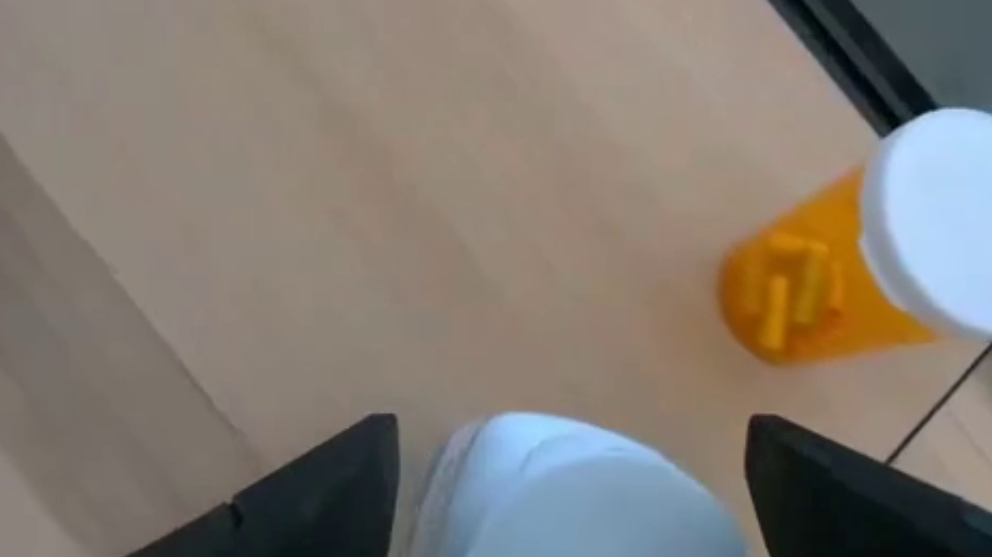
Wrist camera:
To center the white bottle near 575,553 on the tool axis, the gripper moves 0.3 cm to the left and 0.1 cm down.
